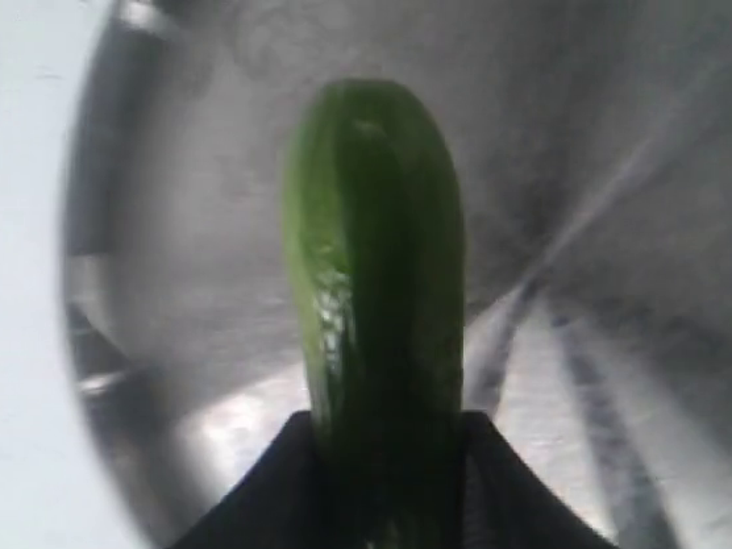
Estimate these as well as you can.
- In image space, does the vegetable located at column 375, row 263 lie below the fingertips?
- no
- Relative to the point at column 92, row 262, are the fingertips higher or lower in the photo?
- lower
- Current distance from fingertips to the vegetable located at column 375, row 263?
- 4.4 centimetres
